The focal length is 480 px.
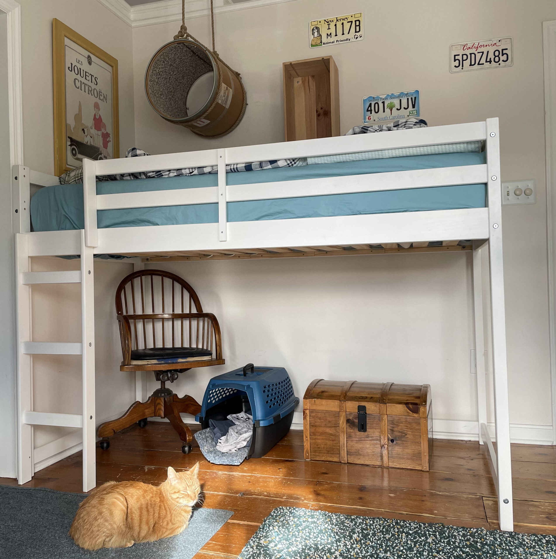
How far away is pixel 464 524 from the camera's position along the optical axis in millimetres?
1614

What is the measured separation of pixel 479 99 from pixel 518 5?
0.48 m

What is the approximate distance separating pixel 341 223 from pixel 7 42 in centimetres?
165

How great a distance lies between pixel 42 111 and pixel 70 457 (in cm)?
166

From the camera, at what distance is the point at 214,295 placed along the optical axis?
289 centimetres

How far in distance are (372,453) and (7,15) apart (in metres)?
2.50

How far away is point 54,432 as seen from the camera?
7.57ft

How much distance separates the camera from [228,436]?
2.37 meters

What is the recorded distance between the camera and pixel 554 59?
238 centimetres

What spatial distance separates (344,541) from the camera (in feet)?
4.90

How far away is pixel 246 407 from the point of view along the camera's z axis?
2.68m

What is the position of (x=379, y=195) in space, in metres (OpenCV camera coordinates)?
(0.36, -0.30, 1.72)

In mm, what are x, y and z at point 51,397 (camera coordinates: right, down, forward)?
(-1077, 564, 2303)

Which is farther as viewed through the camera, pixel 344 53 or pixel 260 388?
pixel 344 53

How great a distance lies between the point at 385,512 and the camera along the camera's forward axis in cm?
171

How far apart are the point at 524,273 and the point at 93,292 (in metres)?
2.10

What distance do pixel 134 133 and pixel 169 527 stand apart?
2.35 metres

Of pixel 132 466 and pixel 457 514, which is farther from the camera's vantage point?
pixel 132 466

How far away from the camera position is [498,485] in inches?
65.0

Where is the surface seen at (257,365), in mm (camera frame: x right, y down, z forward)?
(-119, 502, 2826)

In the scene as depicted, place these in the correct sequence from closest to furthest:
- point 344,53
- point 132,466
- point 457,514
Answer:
point 457,514, point 132,466, point 344,53

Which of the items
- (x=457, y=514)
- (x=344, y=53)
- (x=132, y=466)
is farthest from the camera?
(x=344, y=53)

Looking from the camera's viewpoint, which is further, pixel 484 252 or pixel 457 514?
pixel 484 252
